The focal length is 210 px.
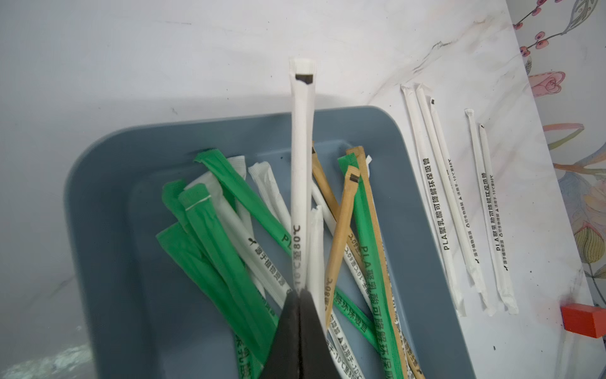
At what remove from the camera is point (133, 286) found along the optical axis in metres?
0.106

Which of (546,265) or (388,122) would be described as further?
(546,265)

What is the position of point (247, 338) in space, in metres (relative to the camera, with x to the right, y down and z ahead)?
(-0.027, 0.072, 0.107)

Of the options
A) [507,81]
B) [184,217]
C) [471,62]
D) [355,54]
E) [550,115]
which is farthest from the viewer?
[550,115]

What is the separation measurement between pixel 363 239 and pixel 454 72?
0.292 m

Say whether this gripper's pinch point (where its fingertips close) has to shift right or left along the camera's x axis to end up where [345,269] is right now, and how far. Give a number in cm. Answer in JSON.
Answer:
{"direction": "right", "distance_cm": 3.4}

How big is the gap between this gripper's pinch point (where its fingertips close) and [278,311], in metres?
0.042

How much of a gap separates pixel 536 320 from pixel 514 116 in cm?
29.6

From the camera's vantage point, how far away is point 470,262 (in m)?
0.230

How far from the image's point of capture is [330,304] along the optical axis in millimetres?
129

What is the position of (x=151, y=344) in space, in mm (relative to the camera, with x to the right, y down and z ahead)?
(-76, 76, 108)

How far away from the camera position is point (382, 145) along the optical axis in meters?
0.167

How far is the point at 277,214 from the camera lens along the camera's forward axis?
0.461ft

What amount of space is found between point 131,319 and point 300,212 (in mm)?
93

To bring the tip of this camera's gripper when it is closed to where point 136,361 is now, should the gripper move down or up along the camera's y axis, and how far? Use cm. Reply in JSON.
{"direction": "down", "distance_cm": 2.6}

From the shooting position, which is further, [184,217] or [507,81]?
[507,81]

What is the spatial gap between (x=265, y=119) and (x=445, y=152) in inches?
9.16

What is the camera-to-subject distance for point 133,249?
111mm

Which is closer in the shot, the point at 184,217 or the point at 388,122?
the point at 184,217

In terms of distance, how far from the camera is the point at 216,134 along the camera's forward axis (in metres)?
0.113

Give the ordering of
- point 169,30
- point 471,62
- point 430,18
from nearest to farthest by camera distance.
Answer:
point 169,30, point 430,18, point 471,62

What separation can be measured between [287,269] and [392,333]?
0.083m

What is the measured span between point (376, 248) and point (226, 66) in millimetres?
162

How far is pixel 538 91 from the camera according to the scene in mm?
463

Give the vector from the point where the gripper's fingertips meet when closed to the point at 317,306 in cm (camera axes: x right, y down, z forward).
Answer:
(0.8, 0.7, 1.2)

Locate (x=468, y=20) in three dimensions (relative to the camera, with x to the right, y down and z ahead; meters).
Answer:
(0.281, -0.257, 0.352)

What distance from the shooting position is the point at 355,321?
0.147 m
